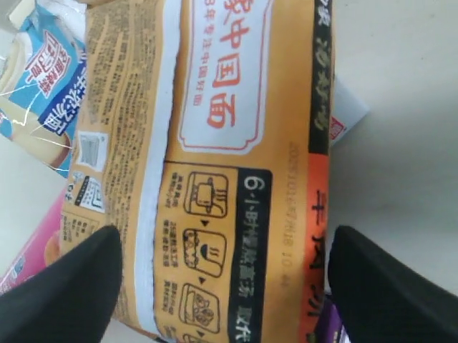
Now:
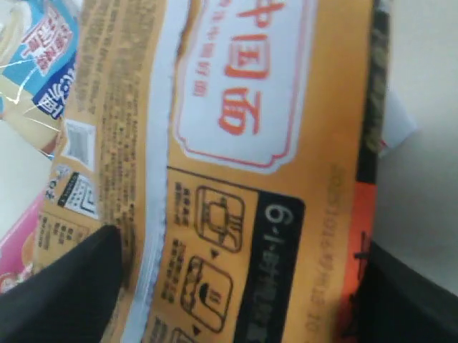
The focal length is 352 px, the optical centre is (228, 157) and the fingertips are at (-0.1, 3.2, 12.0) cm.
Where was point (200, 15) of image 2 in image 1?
[192, 42]
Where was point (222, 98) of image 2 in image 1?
[210, 103]
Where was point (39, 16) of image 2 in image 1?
[38, 44]
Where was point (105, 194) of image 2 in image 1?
[110, 189]
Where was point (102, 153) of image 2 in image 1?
[114, 155]
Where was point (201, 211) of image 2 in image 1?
[190, 192]
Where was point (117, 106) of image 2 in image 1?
[132, 118]
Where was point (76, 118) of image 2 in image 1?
[89, 129]
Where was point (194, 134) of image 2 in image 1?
[191, 133]
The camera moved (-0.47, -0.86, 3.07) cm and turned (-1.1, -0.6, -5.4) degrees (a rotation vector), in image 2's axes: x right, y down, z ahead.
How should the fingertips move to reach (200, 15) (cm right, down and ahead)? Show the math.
Same point in image 1: (192, 42)
Lens distortion: too large to triangulate
Estimated depth: about 11.5 cm
Right of the camera = (x - centre x) * depth / focal length = (200 - 228) * 11.5 / 352 = -0.9 cm
Down from the camera = (y - centre y) * depth / focal length = (15 - 157) * 11.5 / 352 = -4.6 cm
From the fingertips = (right, down, depth) - fingertips = (-0.9, -4.6, 11.5) - (-0.1, 3.2, 12.0) = (-0.8, -7.8, -0.5) cm
If I closed now, would that point be between the fingertips? no
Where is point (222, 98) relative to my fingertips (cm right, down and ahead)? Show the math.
Same point in image 1: (210, 103)
Lens distortion: too large to triangulate
Estimated depth: about 10.3 cm
Right of the camera = (x - centre x) * depth / focal length = (222 - 228) * 10.3 / 352 = -0.2 cm
Down from the camera = (y - centre y) * depth / focal length = (98 - 157) * 10.3 / 352 = -1.7 cm
From the fingertips = (right, down, depth) - fingertips = (-0.2, -1.7, 10.3) - (-0.1, 3.2, 12.0) = (-0.1, -4.9, -1.7) cm
If I closed now, would that point be between the fingertips? no
